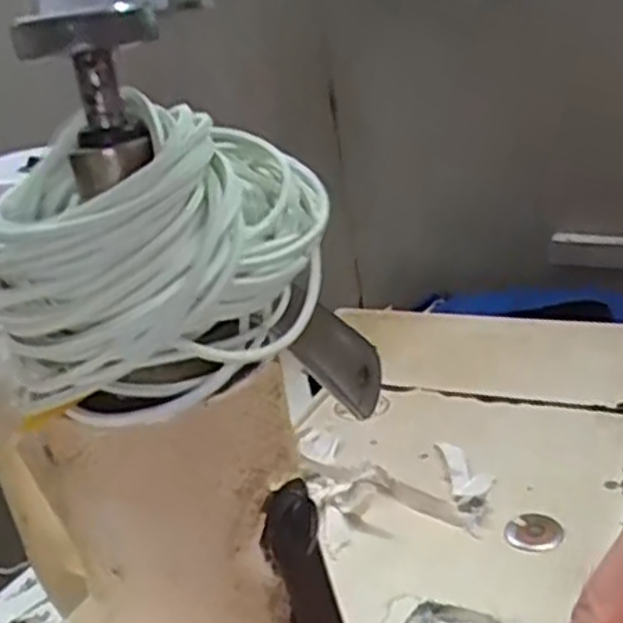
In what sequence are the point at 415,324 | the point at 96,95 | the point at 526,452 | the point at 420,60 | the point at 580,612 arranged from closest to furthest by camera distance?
1. the point at 96,95
2. the point at 580,612
3. the point at 526,452
4. the point at 415,324
5. the point at 420,60

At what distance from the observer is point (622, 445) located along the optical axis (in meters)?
0.397

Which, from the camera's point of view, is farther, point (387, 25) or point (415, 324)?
point (387, 25)

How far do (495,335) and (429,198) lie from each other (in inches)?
10.21

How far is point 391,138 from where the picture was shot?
29.58 inches

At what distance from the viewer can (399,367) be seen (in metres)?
0.504

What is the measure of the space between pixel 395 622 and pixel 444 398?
170mm

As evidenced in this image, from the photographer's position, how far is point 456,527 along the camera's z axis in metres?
0.362

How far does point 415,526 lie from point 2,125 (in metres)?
0.765

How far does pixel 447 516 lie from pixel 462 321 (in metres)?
0.209

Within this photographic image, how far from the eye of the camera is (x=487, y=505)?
1.208ft

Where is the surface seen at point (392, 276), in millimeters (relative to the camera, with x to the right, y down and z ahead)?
(81, -35, 817)

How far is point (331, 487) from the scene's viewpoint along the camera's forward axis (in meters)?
0.391

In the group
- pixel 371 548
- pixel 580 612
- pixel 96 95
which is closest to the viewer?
pixel 96 95

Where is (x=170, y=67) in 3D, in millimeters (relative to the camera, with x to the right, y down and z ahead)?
(-142, -246, 839)

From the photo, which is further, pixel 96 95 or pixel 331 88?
pixel 331 88

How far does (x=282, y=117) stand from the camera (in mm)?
806

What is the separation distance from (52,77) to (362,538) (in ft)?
2.324

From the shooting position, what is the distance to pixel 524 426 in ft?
1.399

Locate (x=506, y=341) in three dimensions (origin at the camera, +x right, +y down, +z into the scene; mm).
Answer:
(122, 19, 514)

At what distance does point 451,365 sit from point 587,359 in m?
0.079

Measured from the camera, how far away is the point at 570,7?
0.573m

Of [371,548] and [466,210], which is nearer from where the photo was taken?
[371,548]
